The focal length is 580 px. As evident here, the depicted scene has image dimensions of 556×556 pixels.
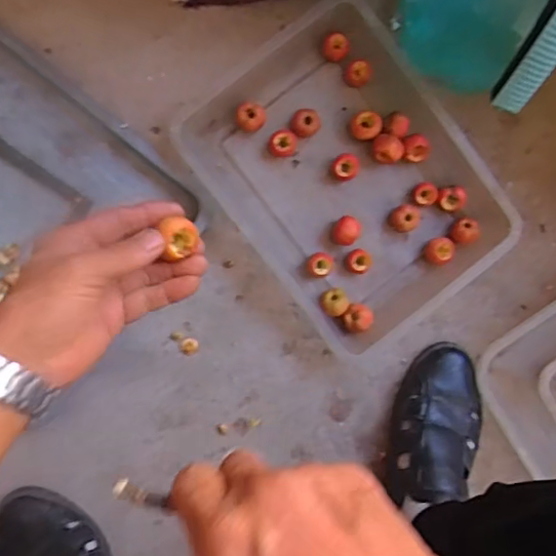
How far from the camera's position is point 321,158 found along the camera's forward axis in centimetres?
62.7

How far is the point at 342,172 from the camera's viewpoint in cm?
61.8

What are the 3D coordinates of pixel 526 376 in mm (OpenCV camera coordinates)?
(281, 112, 658)

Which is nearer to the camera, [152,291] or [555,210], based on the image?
[152,291]

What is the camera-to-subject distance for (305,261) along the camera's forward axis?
24.92 inches

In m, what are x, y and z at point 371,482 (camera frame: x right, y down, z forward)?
(0.039, 0.085, 0.243)

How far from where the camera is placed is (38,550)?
0.584 m

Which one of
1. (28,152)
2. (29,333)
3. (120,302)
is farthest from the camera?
(28,152)

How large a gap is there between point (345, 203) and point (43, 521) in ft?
1.495

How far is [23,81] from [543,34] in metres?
0.489

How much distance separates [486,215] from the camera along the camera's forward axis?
627mm

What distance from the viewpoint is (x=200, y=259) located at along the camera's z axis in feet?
1.294

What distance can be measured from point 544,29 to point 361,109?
24.9 centimetres

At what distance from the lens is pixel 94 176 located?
60.0cm

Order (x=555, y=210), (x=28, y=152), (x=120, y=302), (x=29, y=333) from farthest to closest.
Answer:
(x=555, y=210) → (x=28, y=152) → (x=120, y=302) → (x=29, y=333)

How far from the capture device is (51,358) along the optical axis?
32.6cm

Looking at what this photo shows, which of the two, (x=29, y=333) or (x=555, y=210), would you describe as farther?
(x=555, y=210)

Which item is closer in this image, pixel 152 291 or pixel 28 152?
pixel 152 291

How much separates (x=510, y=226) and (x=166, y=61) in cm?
40.4

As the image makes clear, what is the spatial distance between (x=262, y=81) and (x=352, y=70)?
0.317ft

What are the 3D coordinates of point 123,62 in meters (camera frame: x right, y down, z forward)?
(-0.162, -0.227, 0.601)

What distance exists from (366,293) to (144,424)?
0.282 m

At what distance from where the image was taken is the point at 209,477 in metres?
0.246
